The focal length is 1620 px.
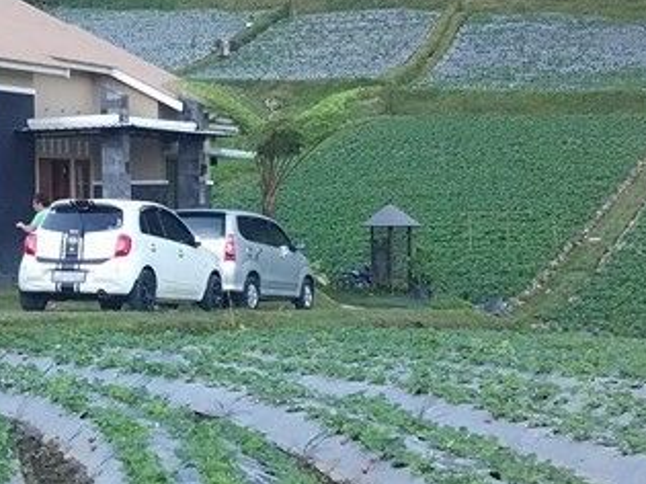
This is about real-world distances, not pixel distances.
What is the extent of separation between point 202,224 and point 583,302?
876cm

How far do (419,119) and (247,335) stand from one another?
1083 inches

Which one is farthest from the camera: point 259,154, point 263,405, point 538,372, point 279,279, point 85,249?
point 259,154

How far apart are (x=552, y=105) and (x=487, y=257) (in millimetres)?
15431

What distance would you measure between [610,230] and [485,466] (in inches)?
1003

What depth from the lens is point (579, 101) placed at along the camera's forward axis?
47566 millimetres

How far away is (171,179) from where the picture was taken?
31.6 metres

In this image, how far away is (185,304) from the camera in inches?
949

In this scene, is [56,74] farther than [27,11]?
No

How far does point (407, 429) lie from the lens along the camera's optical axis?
1206 cm

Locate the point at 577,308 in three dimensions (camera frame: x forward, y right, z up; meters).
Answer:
(30.00, 4.53, -1.20)

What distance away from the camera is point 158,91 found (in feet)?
103

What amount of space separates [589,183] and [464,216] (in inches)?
170

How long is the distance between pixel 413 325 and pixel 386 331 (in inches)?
96.3

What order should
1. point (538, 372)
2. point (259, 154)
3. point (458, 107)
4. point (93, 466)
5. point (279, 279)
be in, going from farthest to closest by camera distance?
point (458, 107) > point (259, 154) > point (279, 279) > point (538, 372) > point (93, 466)

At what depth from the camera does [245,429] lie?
12.1 metres

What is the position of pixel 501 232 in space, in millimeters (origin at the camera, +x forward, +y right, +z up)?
(34908, 3714, 198)

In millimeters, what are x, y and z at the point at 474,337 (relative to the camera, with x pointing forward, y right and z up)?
(21450, 1942, -1236)

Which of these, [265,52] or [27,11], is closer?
[27,11]

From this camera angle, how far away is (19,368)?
14596mm

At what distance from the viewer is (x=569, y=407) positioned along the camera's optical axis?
13391 mm

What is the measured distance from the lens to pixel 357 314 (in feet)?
80.3

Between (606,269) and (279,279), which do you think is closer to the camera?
(279,279)
